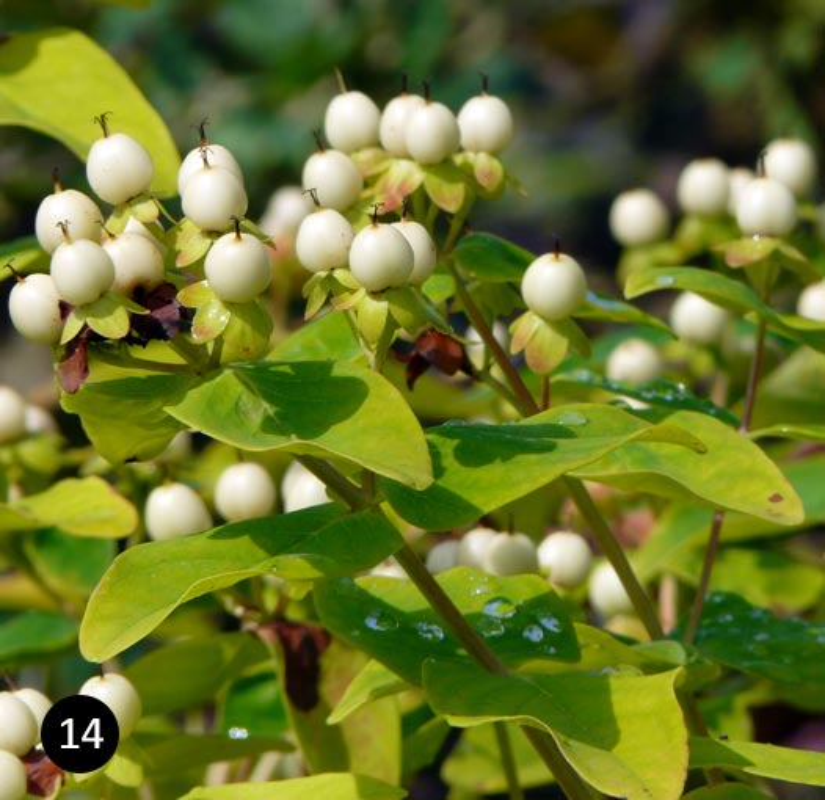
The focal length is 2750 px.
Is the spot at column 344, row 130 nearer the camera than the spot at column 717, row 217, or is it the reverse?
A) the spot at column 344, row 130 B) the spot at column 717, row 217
A) the spot at column 344, row 130
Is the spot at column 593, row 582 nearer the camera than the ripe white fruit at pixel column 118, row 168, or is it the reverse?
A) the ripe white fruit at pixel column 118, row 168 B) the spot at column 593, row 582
A) the ripe white fruit at pixel column 118, row 168
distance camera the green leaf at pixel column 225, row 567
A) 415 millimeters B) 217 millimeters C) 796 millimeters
A) 415 millimeters
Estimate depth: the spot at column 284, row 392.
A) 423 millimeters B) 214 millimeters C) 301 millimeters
A) 423 millimeters
